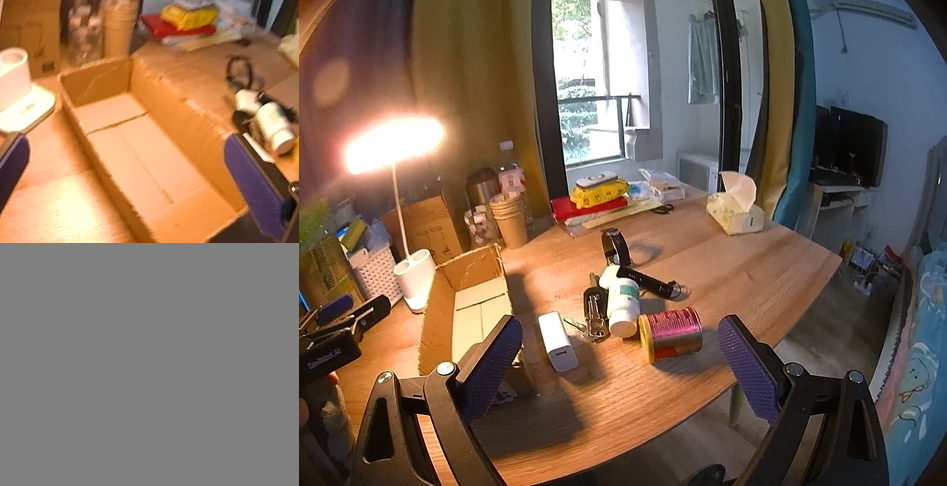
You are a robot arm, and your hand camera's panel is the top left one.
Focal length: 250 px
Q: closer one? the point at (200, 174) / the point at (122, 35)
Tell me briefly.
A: The point at (200, 174) is nearer the lens.
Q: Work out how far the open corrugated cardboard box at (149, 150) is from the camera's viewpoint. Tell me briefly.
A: About 31.7 cm.
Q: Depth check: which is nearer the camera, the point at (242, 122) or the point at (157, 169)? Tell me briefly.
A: Should be the point at (157, 169).
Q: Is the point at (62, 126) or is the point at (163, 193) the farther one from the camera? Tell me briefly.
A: the point at (62, 126)
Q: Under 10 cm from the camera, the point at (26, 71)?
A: No
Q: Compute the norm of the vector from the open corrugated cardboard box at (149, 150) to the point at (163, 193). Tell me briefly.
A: Roughly 6.6 cm in a straight line.
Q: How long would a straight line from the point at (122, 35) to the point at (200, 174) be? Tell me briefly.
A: That's roughly 28.4 cm.
